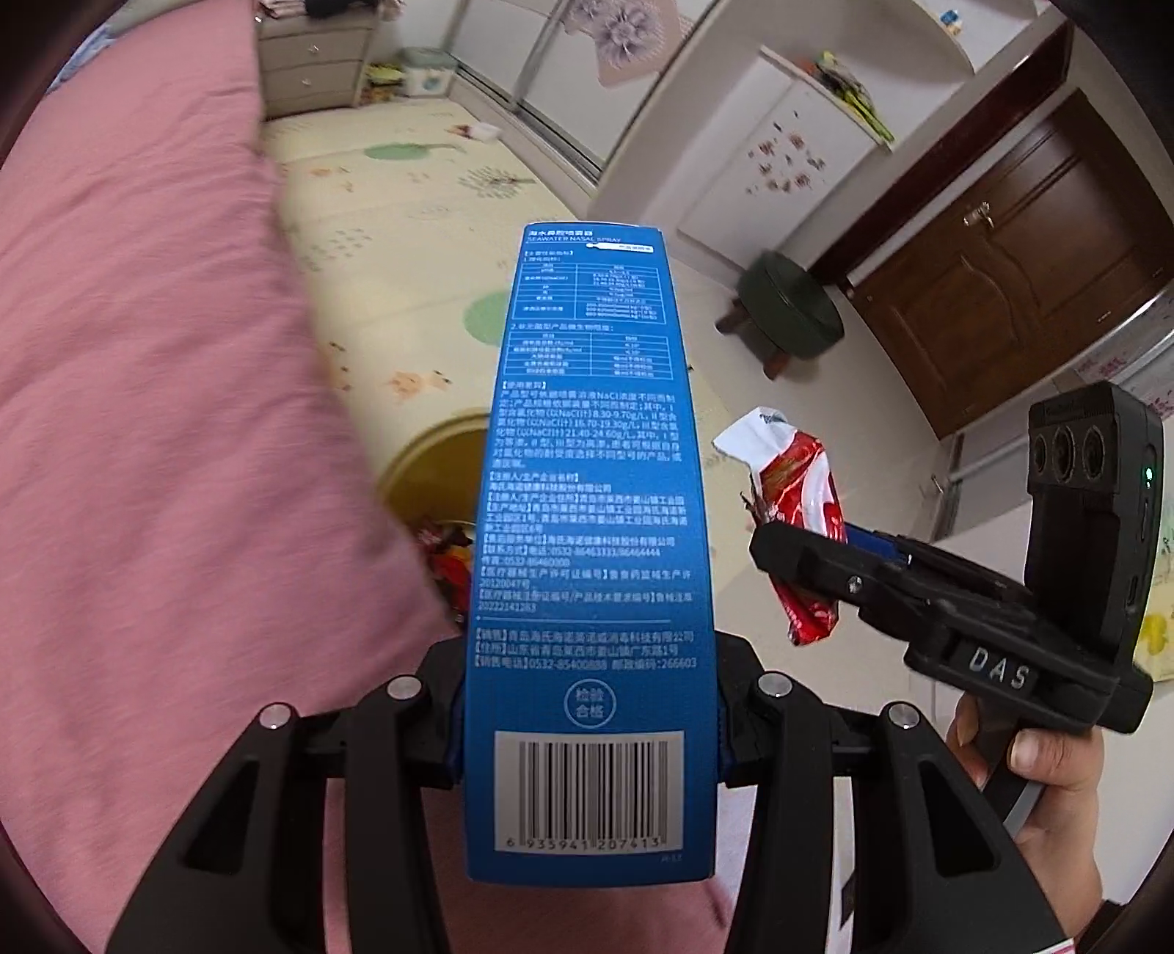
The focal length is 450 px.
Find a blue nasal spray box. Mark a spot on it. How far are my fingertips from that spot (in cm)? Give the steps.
Where the fingertips would meet: at (587, 607), depth ≈ 13.1 cm
Blue nasal spray box: at (588, 529), depth ≈ 8.3 cm
Ahead = object depth - fingertip depth = 8.3 - 13.1 = -4.8 cm
Right of the fingertips ≈ 0.0 cm
Down from the fingertips ≈ -2.8 cm
Distance = √(ahead² + right² + down²) = √((-4.8)² + 0.0² + (-2.8)²) = 5.6 cm
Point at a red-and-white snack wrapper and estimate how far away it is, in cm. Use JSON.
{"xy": [797, 507], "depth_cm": 14.0}
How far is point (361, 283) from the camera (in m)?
0.738
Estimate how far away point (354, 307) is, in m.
0.714
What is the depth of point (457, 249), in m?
0.879
